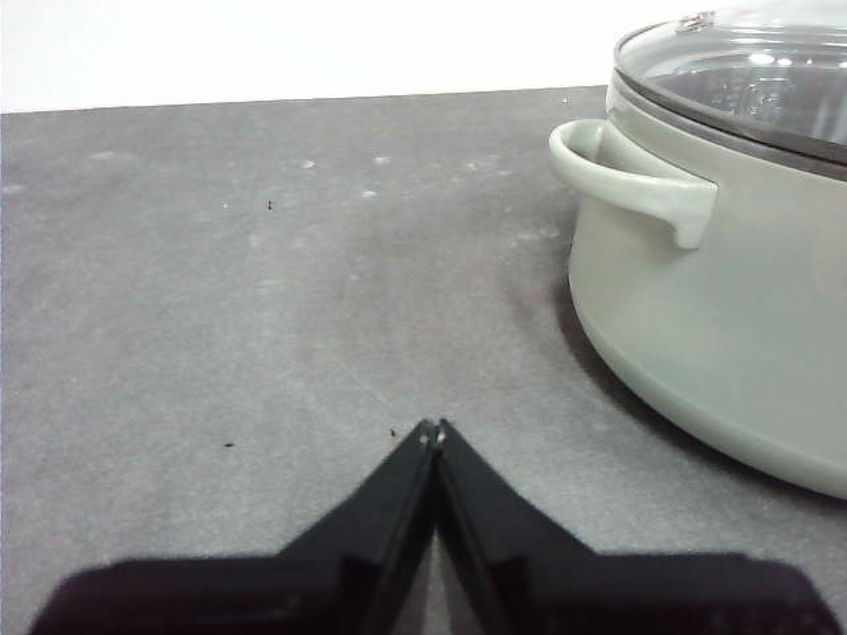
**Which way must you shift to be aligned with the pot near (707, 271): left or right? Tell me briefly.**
From what I can see, right.

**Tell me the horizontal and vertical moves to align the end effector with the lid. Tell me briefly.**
Correction is 17.1 centimetres to the right and 8.1 centimetres up.

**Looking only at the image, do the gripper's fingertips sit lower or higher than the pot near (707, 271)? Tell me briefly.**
The gripper's fingertips are lower in the image.

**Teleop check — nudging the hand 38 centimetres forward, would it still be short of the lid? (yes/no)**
no

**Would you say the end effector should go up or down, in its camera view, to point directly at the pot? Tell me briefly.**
Move the hand up.

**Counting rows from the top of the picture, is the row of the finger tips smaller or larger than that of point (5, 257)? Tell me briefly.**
The row number is larger for the finger tips.

